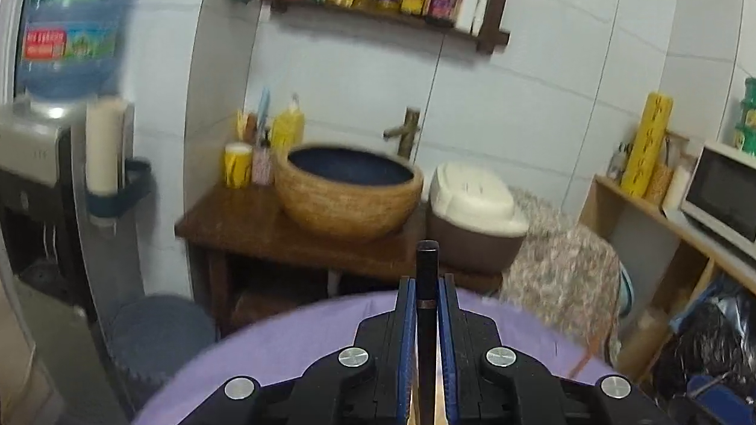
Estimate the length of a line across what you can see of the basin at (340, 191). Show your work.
Real size ≈ 34.2 cm
Opposite edges: (274, 180), (416, 204)
Size in pixels = √((416 − 274)² + (204 − 180)²) = 144 px
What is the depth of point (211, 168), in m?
0.893
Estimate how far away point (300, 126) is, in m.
1.084
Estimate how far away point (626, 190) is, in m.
1.146
